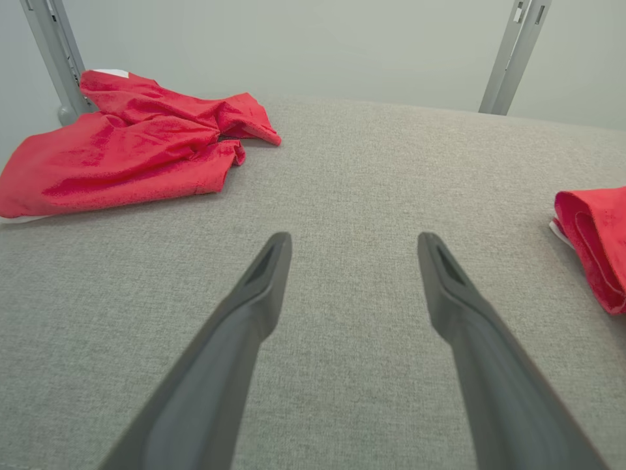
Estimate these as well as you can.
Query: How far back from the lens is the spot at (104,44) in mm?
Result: Approximately 742mm
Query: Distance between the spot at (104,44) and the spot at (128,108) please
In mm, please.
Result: Approximately 620mm
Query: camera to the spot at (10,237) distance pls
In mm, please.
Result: Approximately 247mm
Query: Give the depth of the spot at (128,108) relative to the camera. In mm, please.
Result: Approximately 310mm
